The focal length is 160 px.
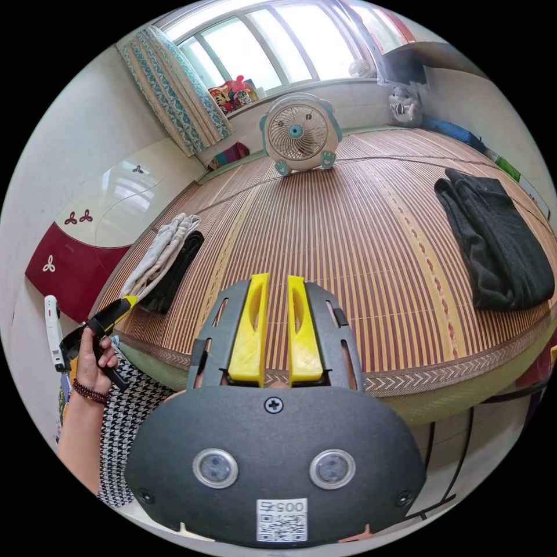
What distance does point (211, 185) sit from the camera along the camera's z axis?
120.5 cm

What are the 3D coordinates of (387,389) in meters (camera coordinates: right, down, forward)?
(0.150, 0.148, 0.167)

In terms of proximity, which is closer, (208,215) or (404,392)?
(404,392)

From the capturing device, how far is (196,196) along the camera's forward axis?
1.178 meters

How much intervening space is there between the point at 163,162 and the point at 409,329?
2022 millimetres

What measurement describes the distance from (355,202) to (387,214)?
97mm

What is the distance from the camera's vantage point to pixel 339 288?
0.275 m

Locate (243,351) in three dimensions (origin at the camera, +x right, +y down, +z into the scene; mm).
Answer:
(-16, 31, 68)

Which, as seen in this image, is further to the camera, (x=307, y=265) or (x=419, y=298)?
(x=307, y=265)

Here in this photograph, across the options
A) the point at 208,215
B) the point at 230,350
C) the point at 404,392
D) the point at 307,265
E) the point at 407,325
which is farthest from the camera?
the point at 208,215

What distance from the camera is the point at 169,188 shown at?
1.176 meters

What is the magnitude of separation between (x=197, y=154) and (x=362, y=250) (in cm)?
215.9

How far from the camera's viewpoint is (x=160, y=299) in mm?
421

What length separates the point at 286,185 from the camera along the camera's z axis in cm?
59.2

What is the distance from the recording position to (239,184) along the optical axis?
33.36 inches

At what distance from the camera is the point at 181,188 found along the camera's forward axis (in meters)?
1.294

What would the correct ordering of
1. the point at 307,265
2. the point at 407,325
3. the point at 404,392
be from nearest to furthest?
1. the point at 404,392
2. the point at 407,325
3. the point at 307,265

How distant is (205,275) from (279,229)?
248 mm

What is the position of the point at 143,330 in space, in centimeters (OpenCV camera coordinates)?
(-47.2, 16.8, 43.4)

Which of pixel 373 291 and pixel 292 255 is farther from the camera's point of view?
pixel 292 255

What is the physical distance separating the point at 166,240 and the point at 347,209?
54.6 cm

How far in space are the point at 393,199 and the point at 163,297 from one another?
716mm

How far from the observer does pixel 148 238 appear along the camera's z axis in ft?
3.084
